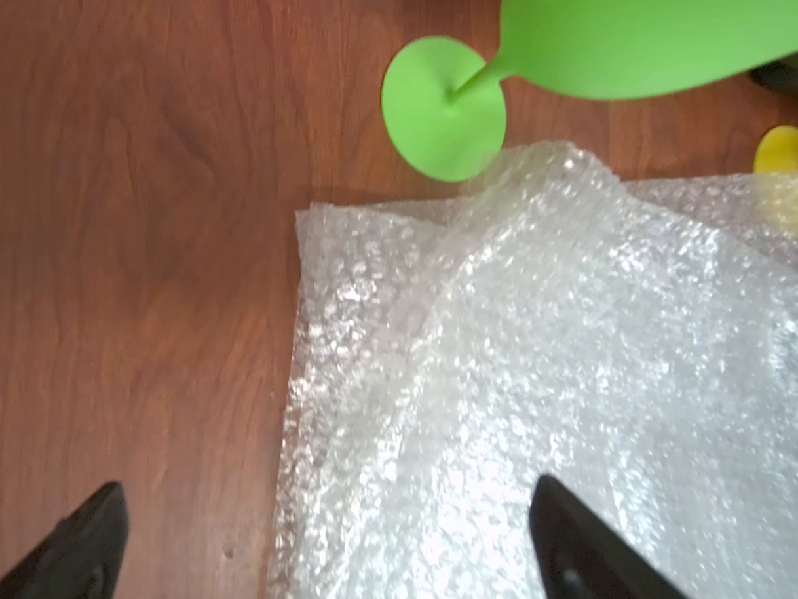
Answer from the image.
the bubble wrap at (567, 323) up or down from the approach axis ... down
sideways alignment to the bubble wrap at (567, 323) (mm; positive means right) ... 124
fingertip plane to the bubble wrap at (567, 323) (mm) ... 128
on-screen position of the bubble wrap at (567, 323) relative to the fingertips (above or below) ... above
